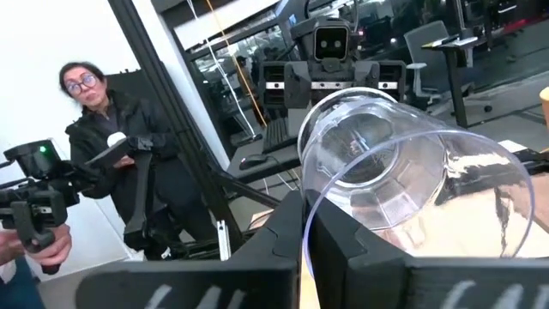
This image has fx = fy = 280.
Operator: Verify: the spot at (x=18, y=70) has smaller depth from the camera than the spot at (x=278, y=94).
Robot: no
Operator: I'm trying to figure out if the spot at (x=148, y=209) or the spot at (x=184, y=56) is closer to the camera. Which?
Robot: spot at (x=148, y=209)
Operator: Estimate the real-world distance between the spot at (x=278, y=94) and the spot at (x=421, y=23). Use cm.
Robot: 362
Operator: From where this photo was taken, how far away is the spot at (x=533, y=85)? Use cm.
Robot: 301
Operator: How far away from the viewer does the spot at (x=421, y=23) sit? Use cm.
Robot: 323
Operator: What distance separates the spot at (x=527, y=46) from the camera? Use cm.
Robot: 303
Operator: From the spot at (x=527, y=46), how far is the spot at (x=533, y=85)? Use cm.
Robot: 43
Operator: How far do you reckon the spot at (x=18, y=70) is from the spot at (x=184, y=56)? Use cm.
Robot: 167
